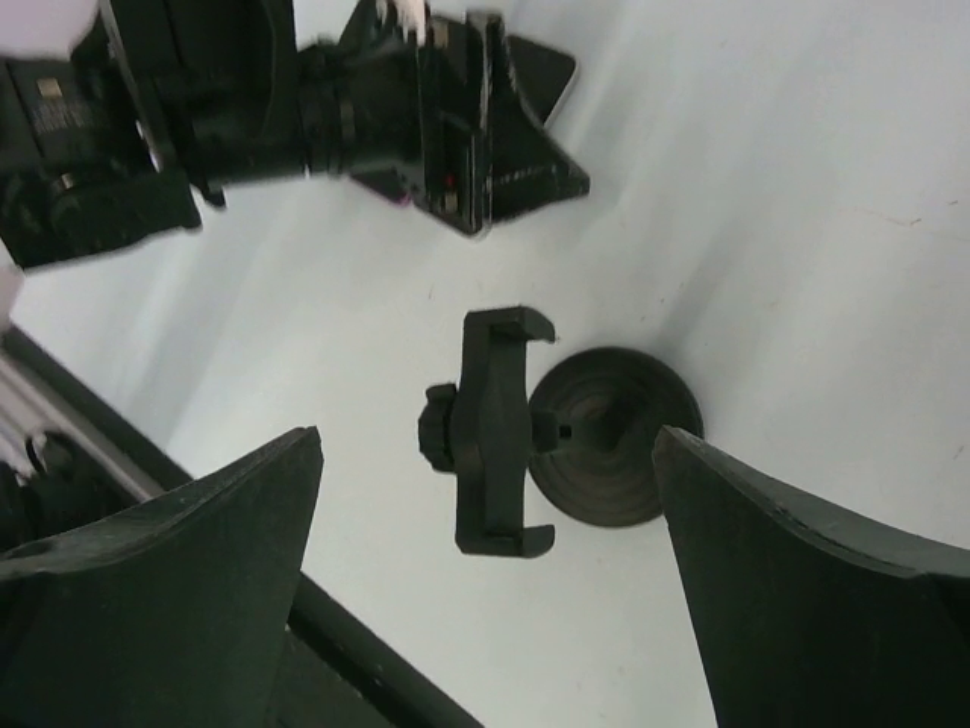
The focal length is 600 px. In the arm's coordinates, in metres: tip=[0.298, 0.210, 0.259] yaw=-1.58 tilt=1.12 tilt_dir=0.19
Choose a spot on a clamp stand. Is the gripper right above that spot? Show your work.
Clamp stand: pixel (591, 423)
Spot straight below the gripper: (640, 462)
Gap right in the picture ≈ -0.029 m
Gap up in the picture ≈ 0.024 m
Picture right, in the arm's axes = (cos(yaw), sin(yaw)) = (cos(-1.58), sin(-1.58)) = (-0.009, -1.000)
Picture up, in the arm's axes = (-sin(yaw), cos(yaw)) = (1.000, -0.009)
Move = gap right × picture right + gap up × picture up = -0.029 × (-0.009, -1.000) + 0.024 × (1.000, -0.009) = (0.024, 0.029) m
Goal = tip + move = (0.298, 0.210) + (0.024, 0.029) = (0.322, 0.239) m
Length of the move = √(0.024² + 0.029²) = 0.038 m
Lined up (within 0.02 m)? 0.038 ≥ 0.02, so no
